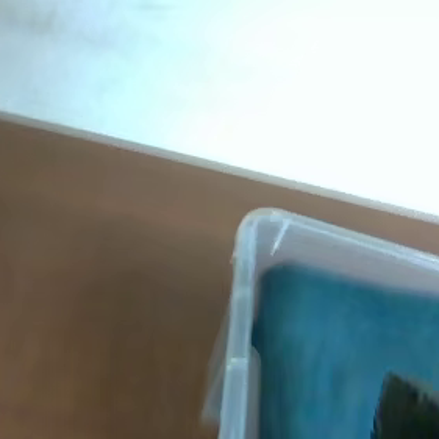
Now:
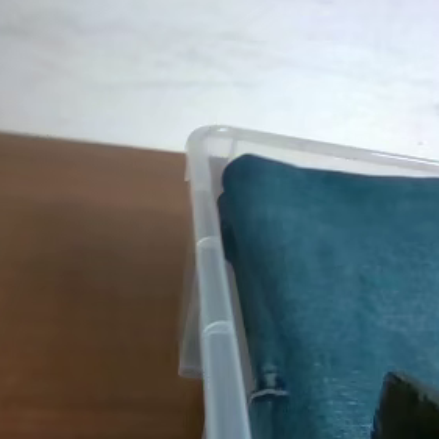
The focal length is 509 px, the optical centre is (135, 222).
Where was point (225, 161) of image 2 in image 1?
[270, 256]
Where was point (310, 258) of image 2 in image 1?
[322, 387]
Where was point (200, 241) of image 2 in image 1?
[231, 363]
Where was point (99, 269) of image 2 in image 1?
[146, 300]
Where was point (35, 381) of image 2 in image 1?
[80, 410]
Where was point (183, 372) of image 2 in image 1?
[206, 418]
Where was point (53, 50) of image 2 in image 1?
[130, 64]
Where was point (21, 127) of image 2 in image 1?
[91, 129]
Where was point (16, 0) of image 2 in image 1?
[100, 15]
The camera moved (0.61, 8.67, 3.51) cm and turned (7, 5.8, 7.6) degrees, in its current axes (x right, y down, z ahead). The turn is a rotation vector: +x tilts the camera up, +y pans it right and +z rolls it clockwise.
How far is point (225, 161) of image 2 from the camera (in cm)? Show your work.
Match in image 1: (270, 256)
Lens distortion: small
Without the rotation = (270, 256) rotated by (-7, -5.8, -7.6) degrees = (225, 303)
Disparity in y = 303 - 161 = 142 px
Pixels from centre = 303 - 222 = 81 px
Depth = (focal length · move down - pixels from centre · move ahead) / disparity = (509 · 8.67 - 81 · 3.51) / 142 = (4413.03 - 284.31) / 142 = 4128.72 / 142 = 29.1 cm
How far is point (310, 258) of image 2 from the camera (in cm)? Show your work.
Match in image 1: (322, 387)
Lens distortion: small
Without the rotation = (322, 387) rotated by (-7, -5.8, -7.6) degrees = (297, 428)
Disparity in y = 428 - 258 = 170 px
Pixels from centre = 428 - 222 = 206 px
Depth = (focal length · move down - pixels from centre · move ahead) / disparity = (509 · 8.67 - 206 · 3.51) / 170 = (4413.03 - 723.06) / 170 = 3689.97 / 170 = 21.7 cm
